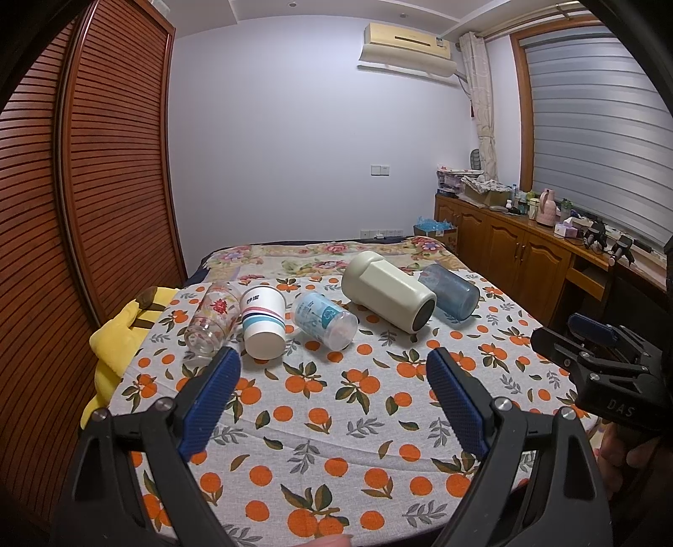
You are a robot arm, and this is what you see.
distance from camera to the spot at (x=341, y=191): 7.2 ft
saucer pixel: Not in the image
